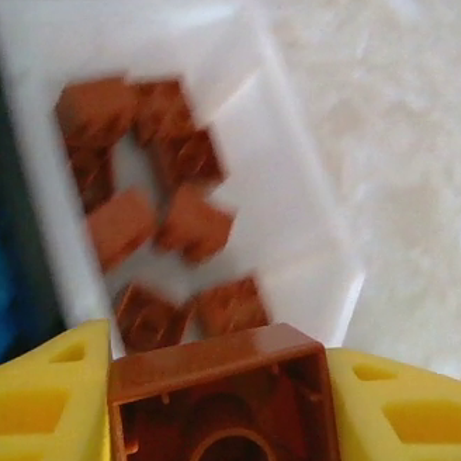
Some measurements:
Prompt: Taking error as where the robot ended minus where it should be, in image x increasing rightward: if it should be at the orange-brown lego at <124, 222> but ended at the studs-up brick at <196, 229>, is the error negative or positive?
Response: positive

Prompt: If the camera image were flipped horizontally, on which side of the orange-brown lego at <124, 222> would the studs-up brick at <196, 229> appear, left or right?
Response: left

